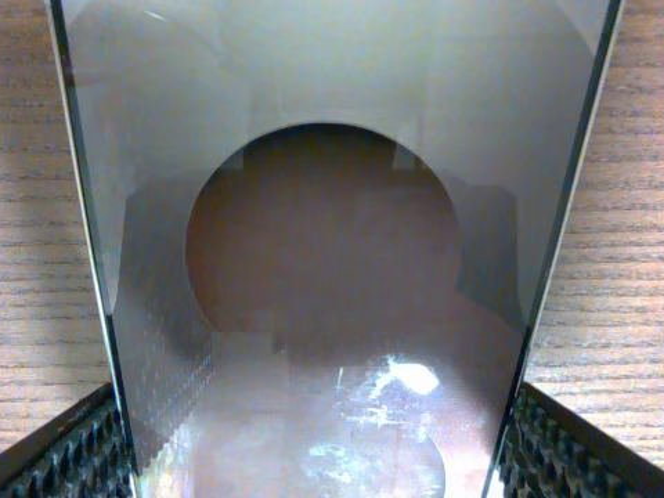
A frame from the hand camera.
the phone located at (328, 145) z-depth (mm): 72
fingers-to-phone located at (328, 145) vertical offset, gripper frame (mm; use signs: + is up): +55
